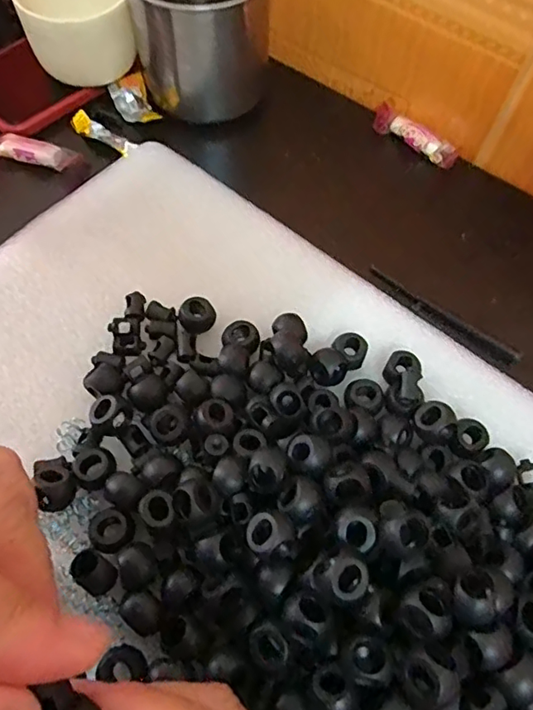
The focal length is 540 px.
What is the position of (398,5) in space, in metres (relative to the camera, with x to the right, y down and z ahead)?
(0.075, -0.198, 0.309)

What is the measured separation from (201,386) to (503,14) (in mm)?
243

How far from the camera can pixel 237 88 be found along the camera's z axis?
1.114ft

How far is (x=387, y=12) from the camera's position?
12.47 inches

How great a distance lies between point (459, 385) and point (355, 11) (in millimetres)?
236

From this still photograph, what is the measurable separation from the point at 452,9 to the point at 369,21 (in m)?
0.05

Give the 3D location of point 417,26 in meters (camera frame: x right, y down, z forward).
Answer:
(0.086, -0.188, 0.311)

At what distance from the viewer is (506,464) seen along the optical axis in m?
0.23

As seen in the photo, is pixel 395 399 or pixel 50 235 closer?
pixel 395 399

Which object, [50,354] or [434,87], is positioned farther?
[434,87]

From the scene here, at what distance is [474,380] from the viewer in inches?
10.43

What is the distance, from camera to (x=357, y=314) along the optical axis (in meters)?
0.28

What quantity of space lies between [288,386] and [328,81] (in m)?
0.25

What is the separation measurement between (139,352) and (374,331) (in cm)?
11.6

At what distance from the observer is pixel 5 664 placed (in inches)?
4.29

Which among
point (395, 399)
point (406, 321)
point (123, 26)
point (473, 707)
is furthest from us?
point (123, 26)

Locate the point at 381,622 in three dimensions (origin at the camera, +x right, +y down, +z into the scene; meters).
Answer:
(0.039, 0.092, 0.187)

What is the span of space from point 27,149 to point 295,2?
0.19 m

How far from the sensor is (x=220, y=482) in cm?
21.6

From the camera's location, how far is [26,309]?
0.27m

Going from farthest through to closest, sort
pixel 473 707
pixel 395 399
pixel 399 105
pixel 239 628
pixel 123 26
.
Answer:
pixel 399 105, pixel 123 26, pixel 395 399, pixel 239 628, pixel 473 707

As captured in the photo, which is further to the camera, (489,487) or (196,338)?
(196,338)

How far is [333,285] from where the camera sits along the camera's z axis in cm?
28.4
